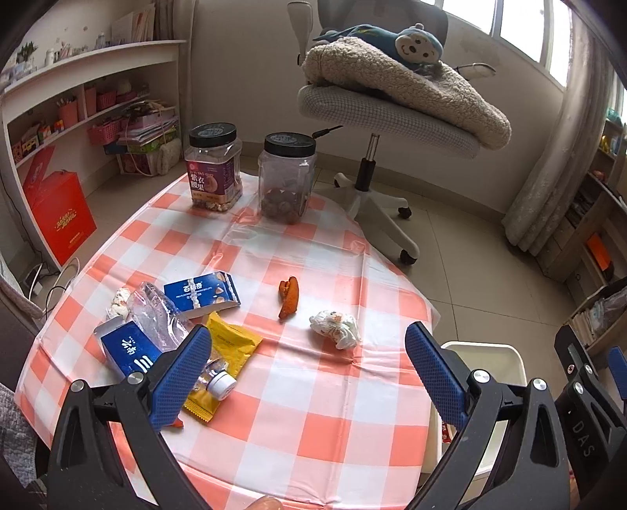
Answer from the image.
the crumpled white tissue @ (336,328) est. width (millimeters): 38
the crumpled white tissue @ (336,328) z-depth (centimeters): 28.8
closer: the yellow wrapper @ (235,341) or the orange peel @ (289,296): yellow wrapper
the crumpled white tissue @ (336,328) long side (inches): 2.7
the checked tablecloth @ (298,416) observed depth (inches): 9.3
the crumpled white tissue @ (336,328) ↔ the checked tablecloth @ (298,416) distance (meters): 0.118
